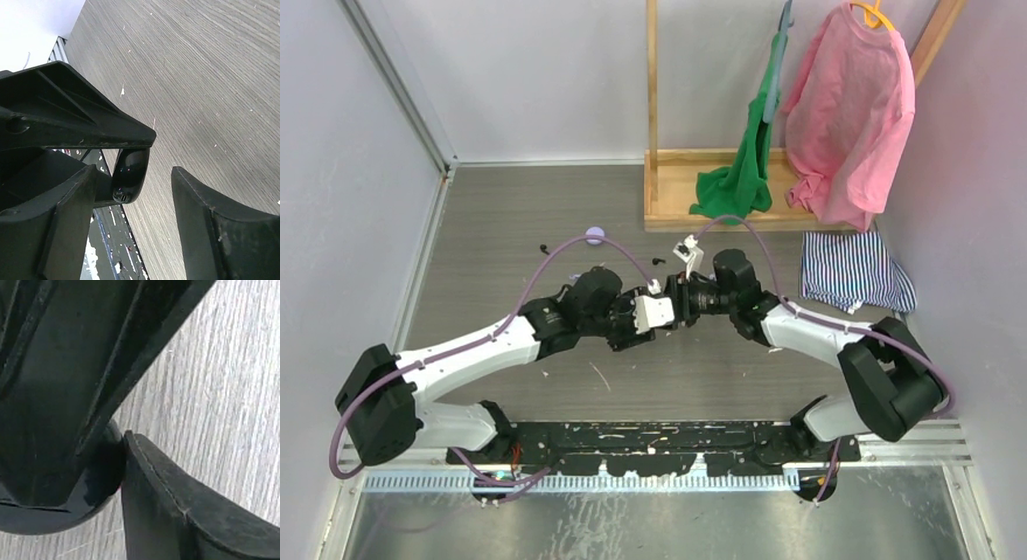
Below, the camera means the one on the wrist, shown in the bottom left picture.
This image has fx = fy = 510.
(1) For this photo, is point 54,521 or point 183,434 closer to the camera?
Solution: Point 54,521.
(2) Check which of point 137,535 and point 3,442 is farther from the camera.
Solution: Point 137,535.
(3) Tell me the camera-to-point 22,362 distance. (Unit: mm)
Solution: 88mm.
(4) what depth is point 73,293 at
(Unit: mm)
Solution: 84mm.
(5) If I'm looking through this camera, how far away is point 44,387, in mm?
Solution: 94mm.
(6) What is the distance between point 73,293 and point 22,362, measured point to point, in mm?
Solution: 15mm.
